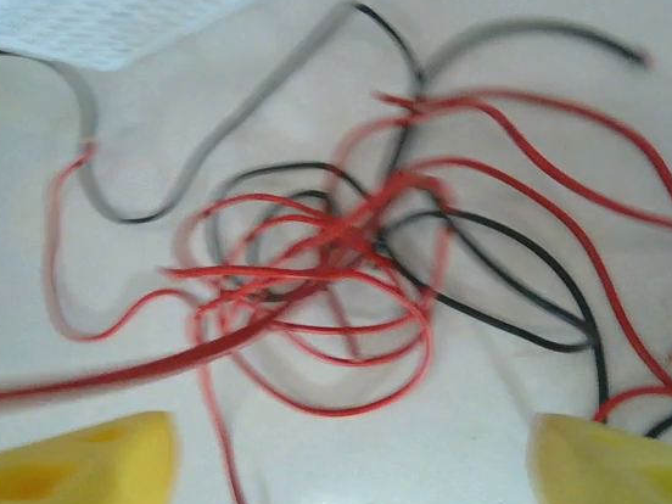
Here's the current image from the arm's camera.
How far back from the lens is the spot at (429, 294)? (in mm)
Approximately 201 mm
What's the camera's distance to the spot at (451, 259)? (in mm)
Approximately 201 mm
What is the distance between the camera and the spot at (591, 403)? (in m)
Approximately 0.168 m
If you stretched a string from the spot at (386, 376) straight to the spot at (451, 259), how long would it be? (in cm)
Approximately 5.8 cm
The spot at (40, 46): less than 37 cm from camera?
Yes
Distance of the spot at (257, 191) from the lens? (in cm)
Approximately 25.7 cm
